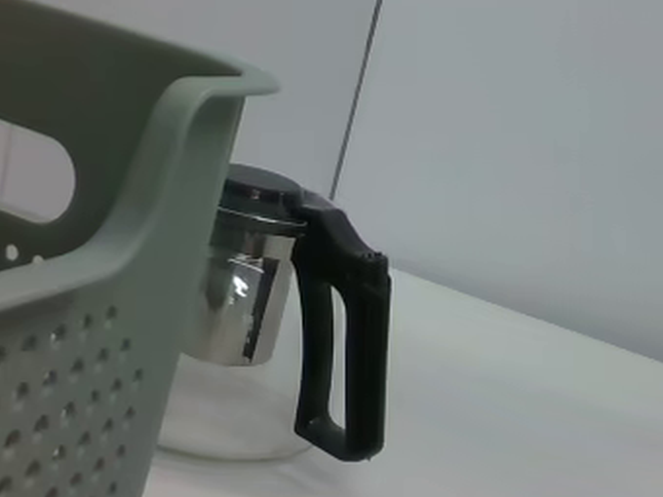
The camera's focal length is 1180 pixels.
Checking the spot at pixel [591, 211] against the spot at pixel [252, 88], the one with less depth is the spot at pixel [252, 88].
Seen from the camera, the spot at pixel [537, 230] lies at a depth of 88.8 centimeters.
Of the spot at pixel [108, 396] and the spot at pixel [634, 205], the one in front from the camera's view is the spot at pixel [108, 396].
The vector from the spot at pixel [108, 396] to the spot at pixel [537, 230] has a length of 64.7 centimeters.
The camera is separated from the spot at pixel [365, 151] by 92.5 centimeters.
